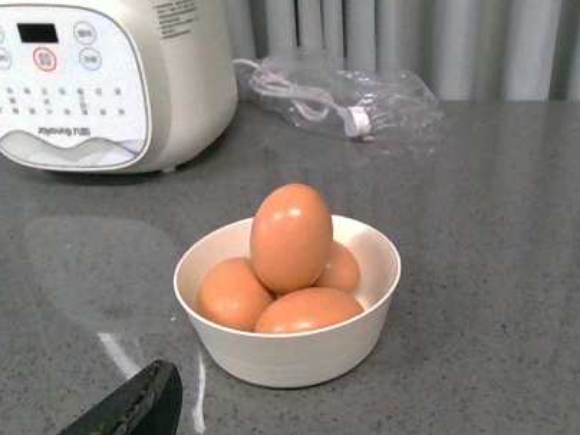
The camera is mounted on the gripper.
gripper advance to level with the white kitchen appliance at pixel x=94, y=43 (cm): 36.6
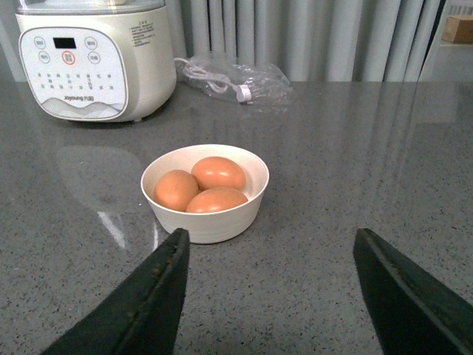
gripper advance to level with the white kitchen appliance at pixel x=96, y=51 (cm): 36.6
